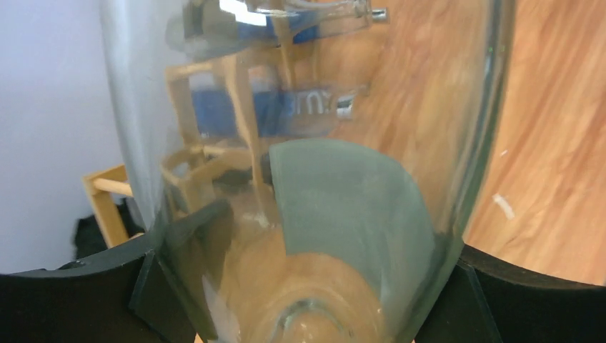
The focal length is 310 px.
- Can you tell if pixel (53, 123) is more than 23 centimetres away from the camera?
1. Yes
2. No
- 1
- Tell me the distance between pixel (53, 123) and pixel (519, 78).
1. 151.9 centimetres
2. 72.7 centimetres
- 2
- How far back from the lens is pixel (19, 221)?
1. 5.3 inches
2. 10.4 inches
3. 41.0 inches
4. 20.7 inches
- 4
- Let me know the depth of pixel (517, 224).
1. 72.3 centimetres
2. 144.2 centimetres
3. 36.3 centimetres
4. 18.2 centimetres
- 3
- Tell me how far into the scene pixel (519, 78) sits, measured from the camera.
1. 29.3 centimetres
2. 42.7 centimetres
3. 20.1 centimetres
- 2
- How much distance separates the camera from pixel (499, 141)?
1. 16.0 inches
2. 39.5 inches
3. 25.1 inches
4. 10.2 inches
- 1
